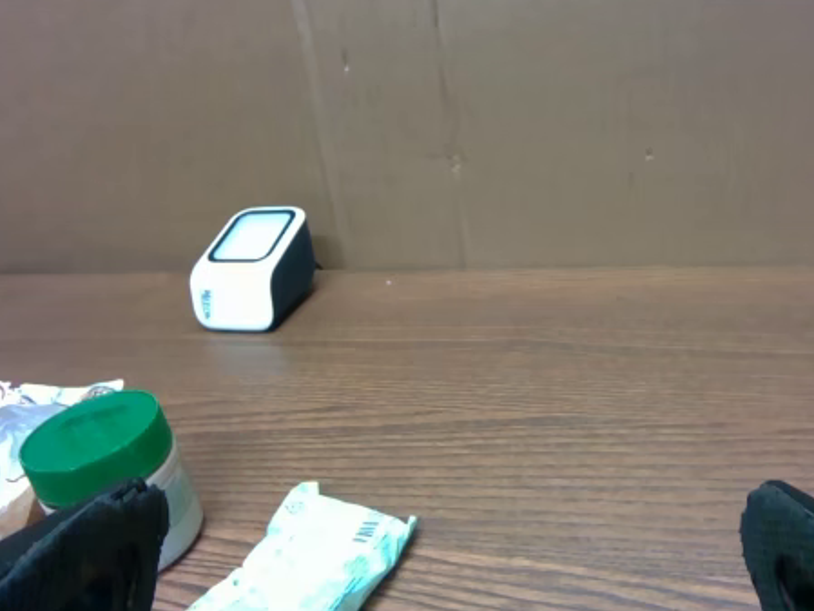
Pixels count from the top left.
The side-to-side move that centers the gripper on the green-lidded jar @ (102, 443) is 18.4 cm left.
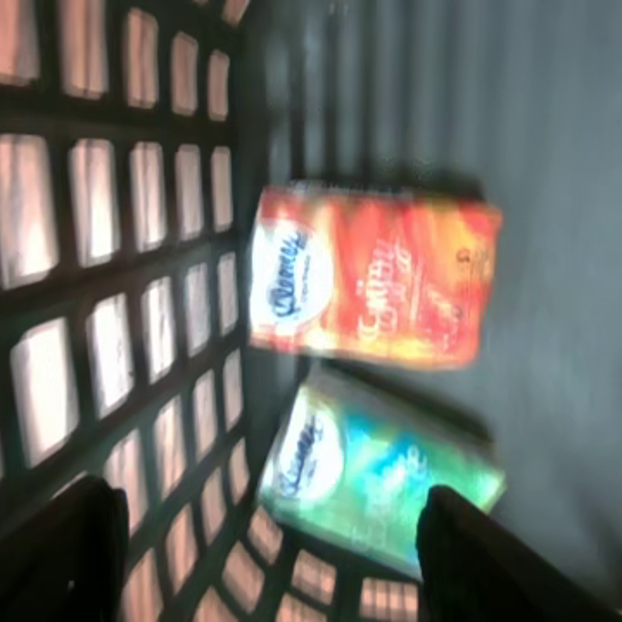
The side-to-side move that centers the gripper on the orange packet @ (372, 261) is 3.3 cm right.
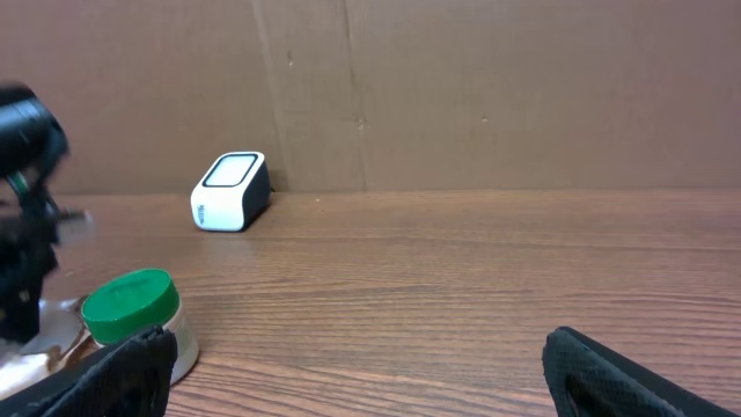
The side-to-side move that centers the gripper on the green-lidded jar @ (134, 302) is 18.4 cm left.
